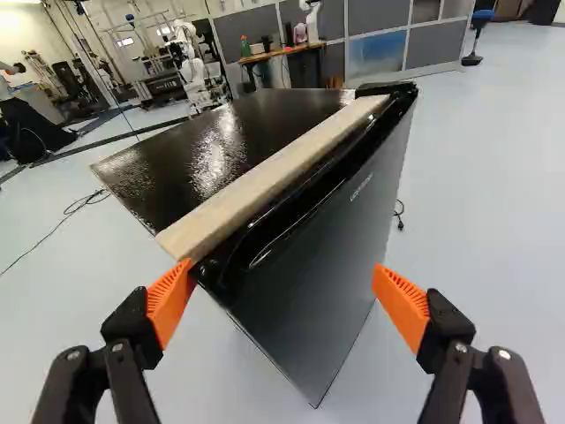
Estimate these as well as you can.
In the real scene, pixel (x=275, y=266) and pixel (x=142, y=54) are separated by 7.29 metres, point to point.
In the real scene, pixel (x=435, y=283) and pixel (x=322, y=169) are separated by 0.96 metres, point to point.
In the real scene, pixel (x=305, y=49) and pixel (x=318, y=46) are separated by 0.16 metres, point to point.
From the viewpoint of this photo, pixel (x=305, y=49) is 2.49 metres away.
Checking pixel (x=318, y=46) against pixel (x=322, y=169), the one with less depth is pixel (x=322, y=169).
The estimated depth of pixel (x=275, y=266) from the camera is 0.22 metres.
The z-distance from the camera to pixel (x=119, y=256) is 1.39 metres.
